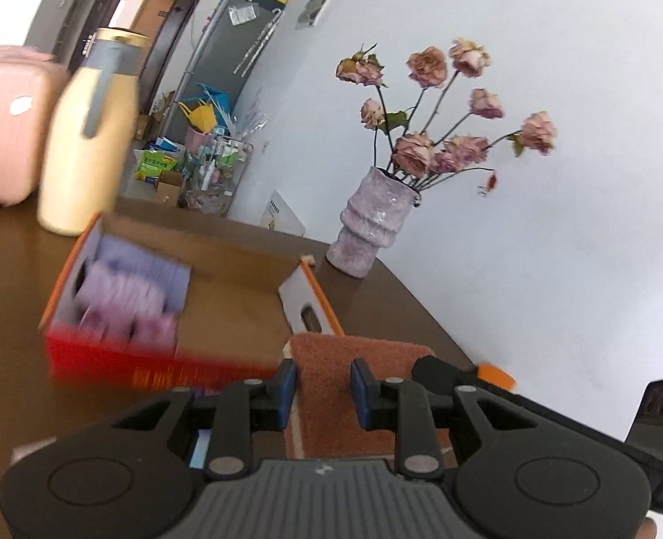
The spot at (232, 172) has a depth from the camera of 207.7 centimetres.
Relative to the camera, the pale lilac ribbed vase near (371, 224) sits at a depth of 71.2 centimetres.
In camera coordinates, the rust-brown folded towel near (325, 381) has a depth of 13.3 centimetres.
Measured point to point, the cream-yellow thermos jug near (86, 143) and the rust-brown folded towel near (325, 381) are 45.2 centimetres apart.
